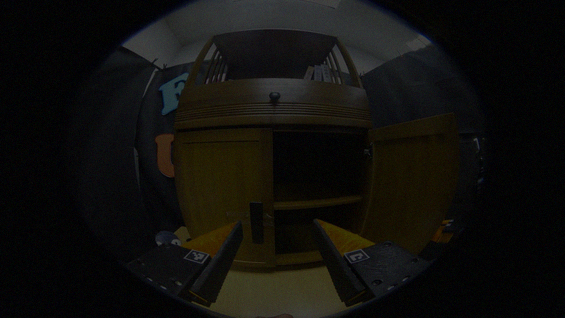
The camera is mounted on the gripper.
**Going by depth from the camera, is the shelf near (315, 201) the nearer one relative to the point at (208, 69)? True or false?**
true

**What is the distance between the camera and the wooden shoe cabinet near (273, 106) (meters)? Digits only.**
0.307

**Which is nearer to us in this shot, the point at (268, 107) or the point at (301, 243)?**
point at (268, 107)

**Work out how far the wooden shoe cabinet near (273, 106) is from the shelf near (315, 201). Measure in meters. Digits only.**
0.286

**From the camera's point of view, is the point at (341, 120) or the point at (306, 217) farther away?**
point at (306, 217)

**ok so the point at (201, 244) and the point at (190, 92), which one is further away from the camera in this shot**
point at (190, 92)

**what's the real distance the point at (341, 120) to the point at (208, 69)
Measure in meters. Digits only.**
0.549

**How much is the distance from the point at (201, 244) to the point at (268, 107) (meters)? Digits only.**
0.314

